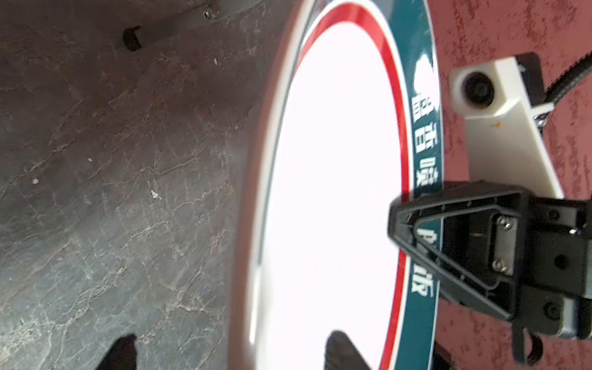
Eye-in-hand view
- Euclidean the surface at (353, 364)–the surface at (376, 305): 13.1 cm
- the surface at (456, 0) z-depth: 59.5 cm
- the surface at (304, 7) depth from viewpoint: 8.8 cm
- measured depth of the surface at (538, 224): 25.1 cm
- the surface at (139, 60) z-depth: 28.6 cm
